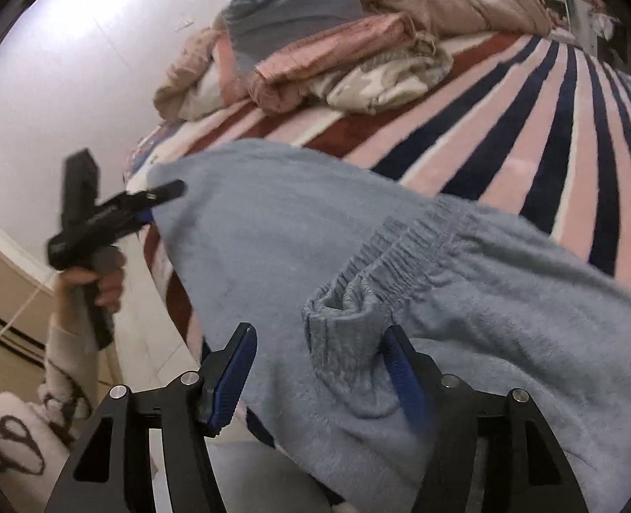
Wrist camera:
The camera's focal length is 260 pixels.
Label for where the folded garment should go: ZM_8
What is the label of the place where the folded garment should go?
ZM_8
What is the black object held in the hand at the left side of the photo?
A hand-held gripper
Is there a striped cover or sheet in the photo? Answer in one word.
Yes
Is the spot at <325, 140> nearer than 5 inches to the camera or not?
No.
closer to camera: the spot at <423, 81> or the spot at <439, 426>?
spot at <439, 426>
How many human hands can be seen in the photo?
There is one human hand in view.
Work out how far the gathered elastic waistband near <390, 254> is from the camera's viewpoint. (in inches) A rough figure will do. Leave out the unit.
5
